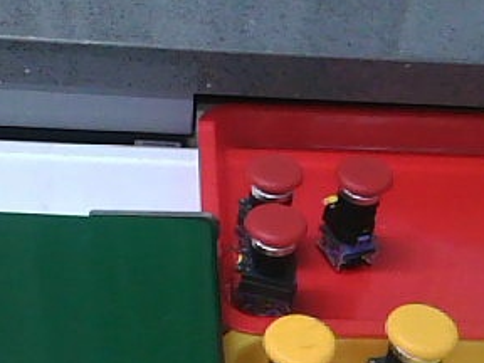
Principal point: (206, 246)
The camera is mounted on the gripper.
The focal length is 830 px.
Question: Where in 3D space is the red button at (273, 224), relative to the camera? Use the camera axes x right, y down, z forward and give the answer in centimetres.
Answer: (4.0, -1.3, 49.5)

